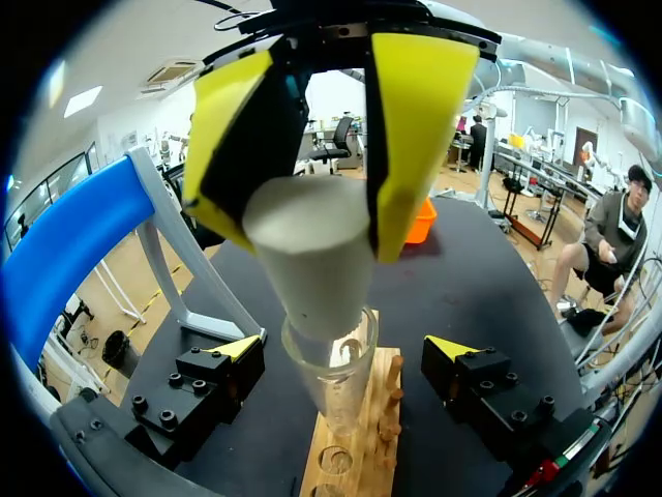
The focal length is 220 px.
Camera-to-spot at x=522, y=337 range?
a: 23cm
b: 12cm
Answer:
a
Could you estimate how far the spot at x=162, y=184 is from the camera?
a: 15cm
b: 6cm
c: 9cm
d: 4cm
Answer:
a
please estimate depth for the spot at x=317, y=134
a: 662cm
b: 1264cm
c: 347cm
Answer:
c
If I'm looking through this camera, how far away is the spot at x=163, y=298?
a: 214cm
b: 139cm
Answer:
b
How far is the spot at x=424, y=429 from where the picture was taken?
a: 31cm
b: 5cm
c: 9cm
d: 17cm
Answer:
d
When you look at this picture and think about how far things are from the camera, which would you say is nearer, the spot at x=342, y=443 or the spot at x=454, y=255?
a: the spot at x=454, y=255
b: the spot at x=342, y=443
Answer:
b
